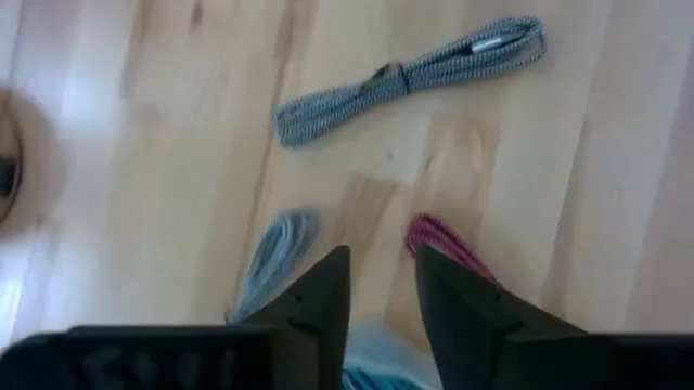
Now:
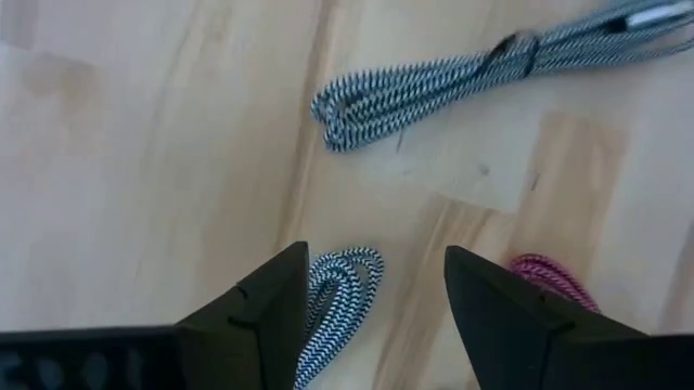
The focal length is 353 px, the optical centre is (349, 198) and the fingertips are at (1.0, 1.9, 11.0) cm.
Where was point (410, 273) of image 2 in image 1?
[340, 227]
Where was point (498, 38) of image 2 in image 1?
[376, 68]
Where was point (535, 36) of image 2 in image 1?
[400, 64]
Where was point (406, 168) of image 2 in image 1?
[334, 156]
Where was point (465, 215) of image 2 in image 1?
[377, 187]
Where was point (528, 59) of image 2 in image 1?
[403, 79]
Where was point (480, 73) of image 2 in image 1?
[365, 92]
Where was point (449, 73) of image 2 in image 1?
[344, 95]
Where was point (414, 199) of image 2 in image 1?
[341, 177]
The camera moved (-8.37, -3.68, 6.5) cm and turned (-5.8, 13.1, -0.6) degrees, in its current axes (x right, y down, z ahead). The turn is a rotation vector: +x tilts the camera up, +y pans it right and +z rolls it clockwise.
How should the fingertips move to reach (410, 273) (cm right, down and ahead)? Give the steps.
Match in image 1: (340, 227)
Lens distortion: small
Corrected for the turn = (340, 227) rotated by (5.8, -13.1, 0.6) degrees = (257, 191)
Shift in x = 257 - 410 = -153 px
Pixels from centre = 257 - 349 = -92 px
Depth = (focal length * move right - pixels from centre * move ahead) / shift = (353 * (-8.37) - (-92) * 6.5) / (-153) = (-2954.61 - (-598)) / (-153) = -2356.61 / (-153) = 15.4 cm
Right of the camera = (x - centre x) * depth / focal length = (410 - 349) * 15.4 / 353 = 2.7 cm
Down from the camera = (y - centre y) * depth / focal length = (273 - 198) * 15.4 / 353 = 3.3 cm
Offset = (right, down, depth) - fingertips = (2.7, 3.3, 15.4) - (1.0, 1.9, 11.0) = (1.7, 1.4, 4.4) cm
If I closed now, would that point be between the fingertips? no
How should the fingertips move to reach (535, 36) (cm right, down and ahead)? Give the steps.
Match in image 1: (400, 64)
Lens distortion: small
Corrected for the turn = (400, 64) rotated by (5.8, -13.1, 0.6) degrees = (321, 23)
Shift in x = 321 - 535 = -214 px
Pixels from centre = 321 - 349 = -28 px
Depth = (focal length * move right - pixels from centre * move ahead) / shift = (353 * (-8.37) - (-28) * 6.5) / (-214) = (-2954.61 - (-182)) / (-214) = -2772.61 / (-214) = 13.0 cm
Right of the camera = (x - centre x) * depth / focal length = (535 - 349) * 13.0 / 353 = 6.8 cm
Down from the camera = (y - centre y) * depth / focal length = (36 - 198) * 13.0 / 353 = -6.0 cm
Offset = (right, down, depth) - fingertips = (6.8, -6.0, 13.0) - (1.0, 1.9, 11.0) = (5.8, -7.9, 2.0) cm
If I closed now, would that point be between the fingertips? no
